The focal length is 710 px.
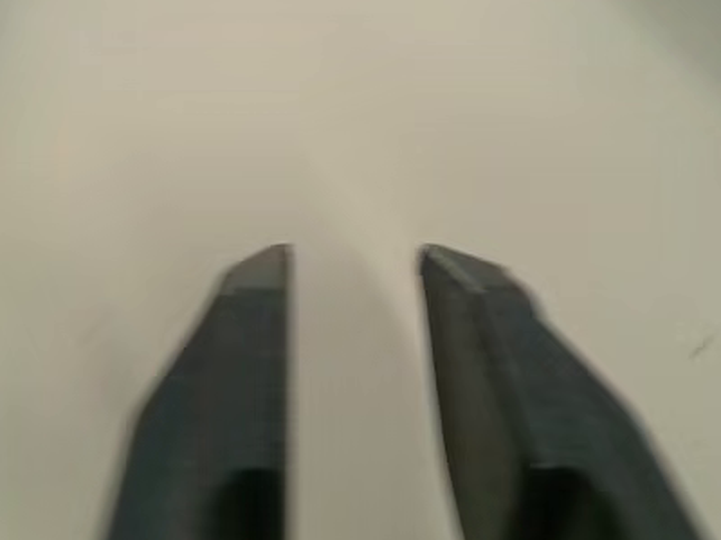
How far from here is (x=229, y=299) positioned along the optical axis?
7.8 cm

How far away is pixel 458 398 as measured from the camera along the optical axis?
0.08 metres

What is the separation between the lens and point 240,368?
0.07m

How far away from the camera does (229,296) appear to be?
0.08 m

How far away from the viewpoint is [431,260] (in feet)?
0.31

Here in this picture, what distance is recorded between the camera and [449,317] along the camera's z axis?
86 mm

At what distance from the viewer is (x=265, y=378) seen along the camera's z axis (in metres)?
0.07

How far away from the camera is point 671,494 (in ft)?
0.22
